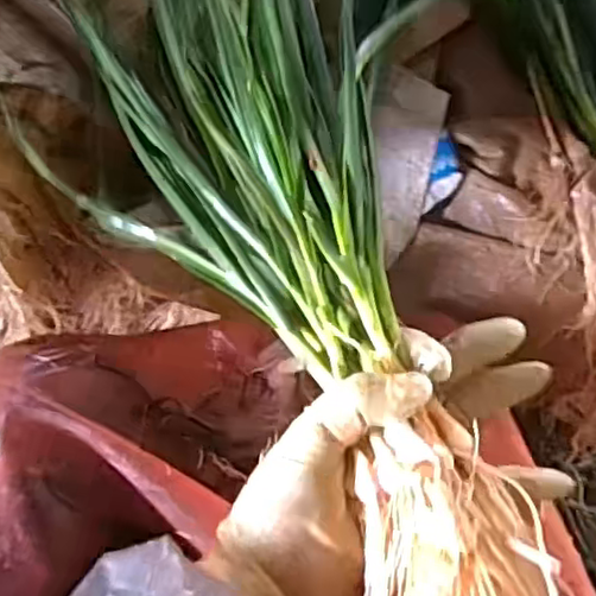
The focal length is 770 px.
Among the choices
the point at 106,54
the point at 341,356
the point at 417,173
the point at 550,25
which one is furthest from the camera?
the point at 417,173

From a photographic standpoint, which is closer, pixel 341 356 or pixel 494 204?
pixel 341 356

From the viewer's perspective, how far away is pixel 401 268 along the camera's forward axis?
1.886 feet

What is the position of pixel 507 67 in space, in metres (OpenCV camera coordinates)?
(0.149, -0.165, 0.533)

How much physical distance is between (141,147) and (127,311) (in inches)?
6.28

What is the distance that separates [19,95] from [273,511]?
0.996 ft

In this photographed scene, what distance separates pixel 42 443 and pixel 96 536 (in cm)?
5.4

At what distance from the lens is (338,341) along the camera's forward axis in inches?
13.57

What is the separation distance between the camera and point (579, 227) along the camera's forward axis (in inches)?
19.76

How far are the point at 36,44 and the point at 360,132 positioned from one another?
0.252m

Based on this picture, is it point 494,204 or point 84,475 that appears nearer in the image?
point 84,475

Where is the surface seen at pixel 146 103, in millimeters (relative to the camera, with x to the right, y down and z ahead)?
(-86, -111, 432)

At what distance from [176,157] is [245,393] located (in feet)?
0.467

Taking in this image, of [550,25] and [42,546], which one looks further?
[550,25]

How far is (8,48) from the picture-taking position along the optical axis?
48.6 cm

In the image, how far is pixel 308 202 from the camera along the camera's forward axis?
366mm

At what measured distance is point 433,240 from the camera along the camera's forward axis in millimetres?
555

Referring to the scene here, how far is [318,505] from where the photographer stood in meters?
0.327

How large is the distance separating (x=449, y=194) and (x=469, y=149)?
0.035 meters

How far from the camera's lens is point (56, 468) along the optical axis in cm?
39.5

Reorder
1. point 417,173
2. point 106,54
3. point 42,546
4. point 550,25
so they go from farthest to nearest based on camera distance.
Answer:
1. point 417,173
2. point 550,25
3. point 106,54
4. point 42,546

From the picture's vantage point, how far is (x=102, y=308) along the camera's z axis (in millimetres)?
547

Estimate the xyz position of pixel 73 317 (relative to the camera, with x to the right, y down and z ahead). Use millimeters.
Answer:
(-158, 12, 555)
